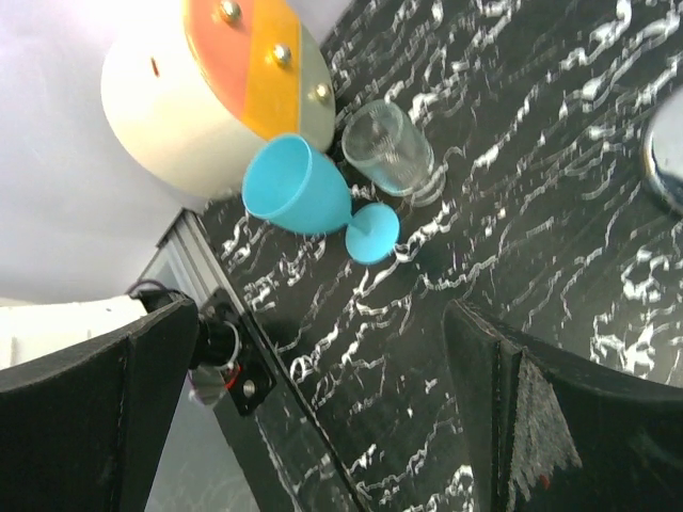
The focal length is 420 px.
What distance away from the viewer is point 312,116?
1.713 feet

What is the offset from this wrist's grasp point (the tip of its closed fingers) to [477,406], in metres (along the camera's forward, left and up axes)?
(-0.034, -0.045, -0.024)

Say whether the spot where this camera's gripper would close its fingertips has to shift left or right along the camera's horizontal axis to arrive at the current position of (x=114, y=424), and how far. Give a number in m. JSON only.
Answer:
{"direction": "left", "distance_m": 0.042}

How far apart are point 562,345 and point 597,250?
0.284 feet

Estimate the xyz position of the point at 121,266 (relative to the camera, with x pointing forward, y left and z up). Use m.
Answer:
(0.775, 0.411, -0.011)

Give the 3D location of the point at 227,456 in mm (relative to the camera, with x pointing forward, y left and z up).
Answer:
(545, 149, -256)

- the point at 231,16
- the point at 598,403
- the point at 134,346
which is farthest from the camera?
the point at 231,16

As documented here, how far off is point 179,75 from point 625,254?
43.7cm

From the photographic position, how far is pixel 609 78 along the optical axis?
1.280ft

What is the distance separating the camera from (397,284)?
18.30 inches

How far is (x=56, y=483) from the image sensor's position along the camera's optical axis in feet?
0.239

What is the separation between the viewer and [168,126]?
450mm

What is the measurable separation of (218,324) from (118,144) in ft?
1.084

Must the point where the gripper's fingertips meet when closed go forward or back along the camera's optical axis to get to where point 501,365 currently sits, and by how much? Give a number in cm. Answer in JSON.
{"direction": "back", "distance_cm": 4.9}

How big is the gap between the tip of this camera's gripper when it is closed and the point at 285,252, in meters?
0.443

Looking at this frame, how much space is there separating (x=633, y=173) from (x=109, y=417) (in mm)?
416

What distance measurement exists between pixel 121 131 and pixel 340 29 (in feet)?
1.237

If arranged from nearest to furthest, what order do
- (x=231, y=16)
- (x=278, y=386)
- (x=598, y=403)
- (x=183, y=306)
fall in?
(x=598, y=403)
(x=183, y=306)
(x=231, y=16)
(x=278, y=386)

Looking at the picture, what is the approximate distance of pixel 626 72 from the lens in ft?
1.257

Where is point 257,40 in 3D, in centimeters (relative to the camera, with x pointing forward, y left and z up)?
(46.5, 9.4, 24.6)

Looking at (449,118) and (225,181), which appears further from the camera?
(225,181)

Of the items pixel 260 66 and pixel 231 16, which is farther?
pixel 260 66

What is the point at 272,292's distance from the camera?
57.9 cm

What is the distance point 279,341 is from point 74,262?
43.3 cm

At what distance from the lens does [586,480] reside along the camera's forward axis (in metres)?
0.070

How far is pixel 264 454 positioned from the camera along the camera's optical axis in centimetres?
50.9

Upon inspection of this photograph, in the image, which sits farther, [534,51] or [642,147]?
[534,51]
